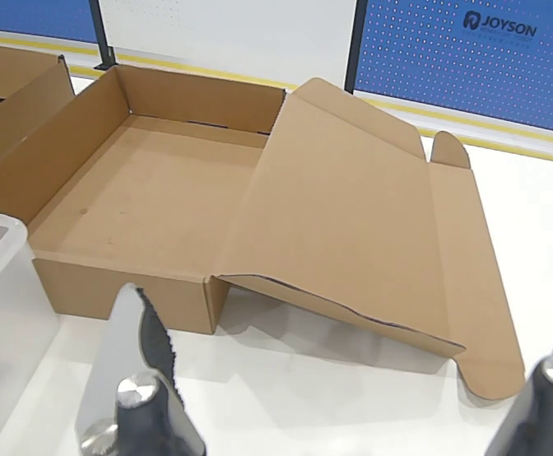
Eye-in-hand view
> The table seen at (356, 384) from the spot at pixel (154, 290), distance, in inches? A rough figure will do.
6
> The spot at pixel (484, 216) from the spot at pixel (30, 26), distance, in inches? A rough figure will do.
123
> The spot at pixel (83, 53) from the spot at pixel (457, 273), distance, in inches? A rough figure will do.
118
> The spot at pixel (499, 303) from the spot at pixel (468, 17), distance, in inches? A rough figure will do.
87
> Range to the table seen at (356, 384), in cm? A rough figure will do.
29
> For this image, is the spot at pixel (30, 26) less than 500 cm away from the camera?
yes
